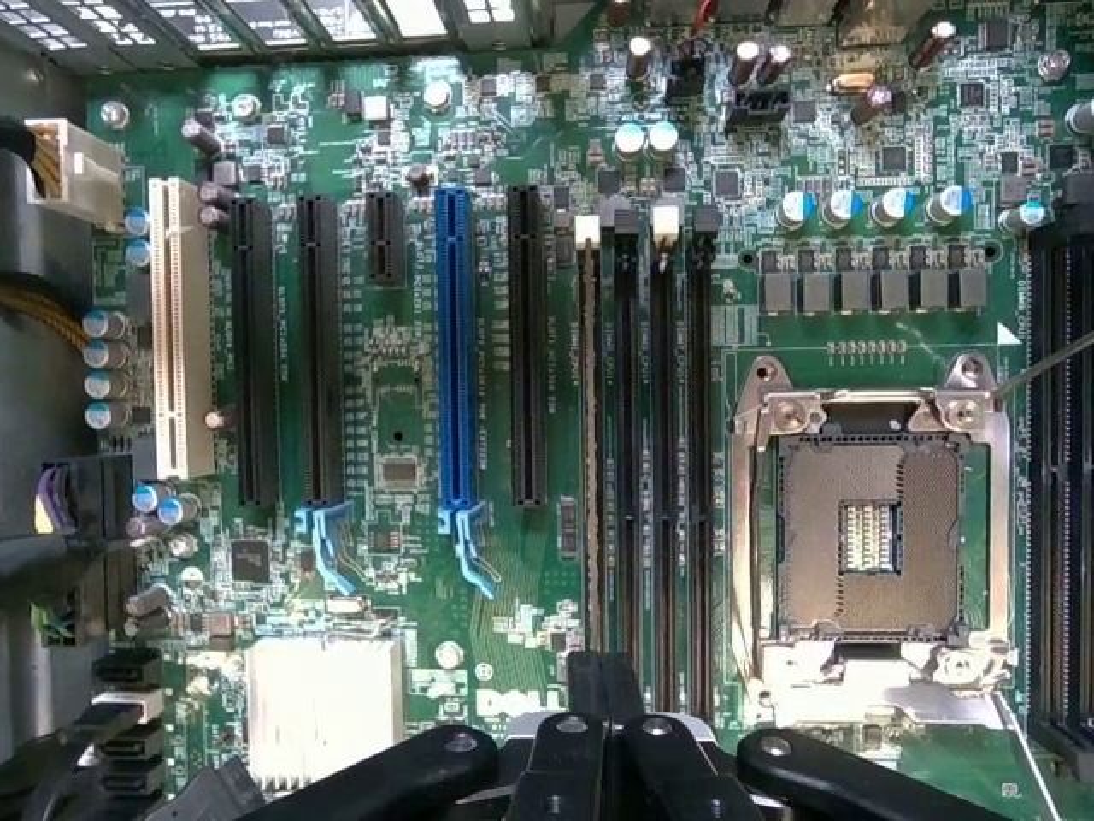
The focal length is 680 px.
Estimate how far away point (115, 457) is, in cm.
19.9
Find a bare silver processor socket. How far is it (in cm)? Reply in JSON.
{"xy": [870, 531], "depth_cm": 19.0}
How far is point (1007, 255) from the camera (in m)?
0.18
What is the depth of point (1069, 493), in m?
0.18
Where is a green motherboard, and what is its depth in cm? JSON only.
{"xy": [412, 428], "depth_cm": 20.1}
